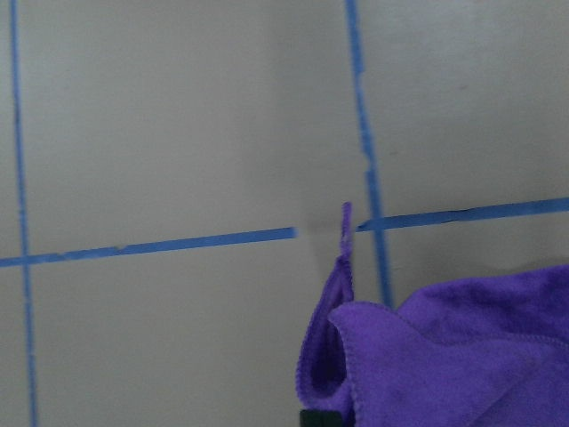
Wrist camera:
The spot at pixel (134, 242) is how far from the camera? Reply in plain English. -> The estimated depth of the spot at pixel (134, 242) from the camera is 42.2 centimetres.
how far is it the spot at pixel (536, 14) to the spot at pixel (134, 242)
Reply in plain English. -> The straight-line distance between the spot at pixel (536, 14) and the spot at pixel (134, 242) is 40.8 centimetres.
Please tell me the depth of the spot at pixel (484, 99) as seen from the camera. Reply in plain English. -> Seen from the camera, the spot at pixel (484, 99) lies at a depth of 32.3 centimetres.
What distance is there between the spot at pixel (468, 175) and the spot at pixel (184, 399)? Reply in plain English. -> In the real scene, the spot at pixel (468, 175) and the spot at pixel (184, 399) are separated by 32.6 centimetres, point to point.
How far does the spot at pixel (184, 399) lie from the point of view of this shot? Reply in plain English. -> From the viewpoint of this photo, the spot at pixel (184, 399) is 39.3 centimetres away.
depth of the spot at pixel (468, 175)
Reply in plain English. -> From where the picture was taken, the spot at pixel (468, 175) is about 32.3 centimetres away.
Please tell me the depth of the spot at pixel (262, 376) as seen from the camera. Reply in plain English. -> The spot at pixel (262, 376) lies at roughly 36.9 centimetres from the camera.
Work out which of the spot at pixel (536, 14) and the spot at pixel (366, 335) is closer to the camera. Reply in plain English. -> Between the spot at pixel (536, 14) and the spot at pixel (366, 335), the lens is nearest to the spot at pixel (366, 335).
